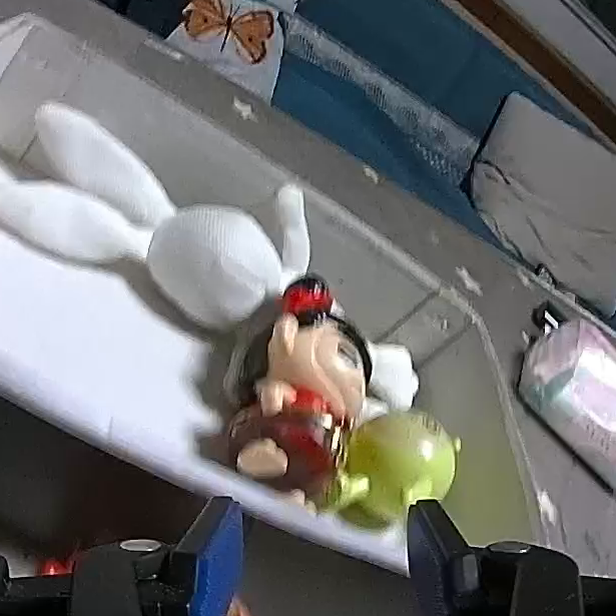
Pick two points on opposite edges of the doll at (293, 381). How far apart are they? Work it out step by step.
True size ≈ 5.6 cm
Edge pixels: (235, 357), (361, 410)
Size in pixels = √((361 − 235)² + (410 − 357)²) = 137 px
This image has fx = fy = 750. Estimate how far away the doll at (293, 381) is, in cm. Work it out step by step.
Depth = focal length × true size ÷ size in pixels = 750 × 5.6 ÷ 137 = 30.7 cm
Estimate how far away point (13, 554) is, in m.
0.211
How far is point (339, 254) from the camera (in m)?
0.369
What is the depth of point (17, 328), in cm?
26.6
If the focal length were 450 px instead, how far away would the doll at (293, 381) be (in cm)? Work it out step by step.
Depth = focal length × true size ÷ size in pixels = 450 × 5.6 ÷ 137 = 18.4 cm
